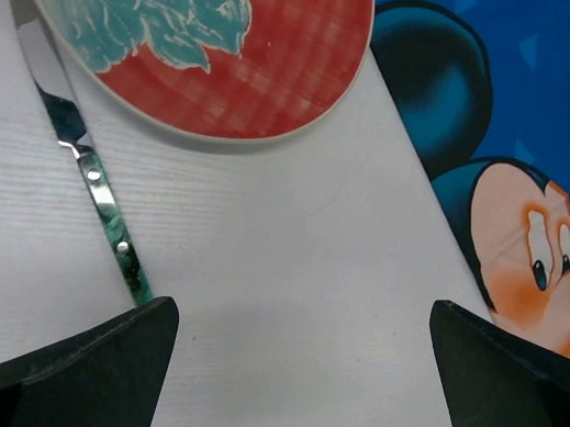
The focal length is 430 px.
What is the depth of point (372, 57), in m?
0.337
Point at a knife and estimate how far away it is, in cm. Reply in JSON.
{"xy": [93, 186], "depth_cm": 25.5}
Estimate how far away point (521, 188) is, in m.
0.414
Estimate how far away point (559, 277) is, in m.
0.444
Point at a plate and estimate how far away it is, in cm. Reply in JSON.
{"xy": [215, 55], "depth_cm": 27.5}
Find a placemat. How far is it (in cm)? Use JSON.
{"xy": [544, 154], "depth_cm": 42.6}
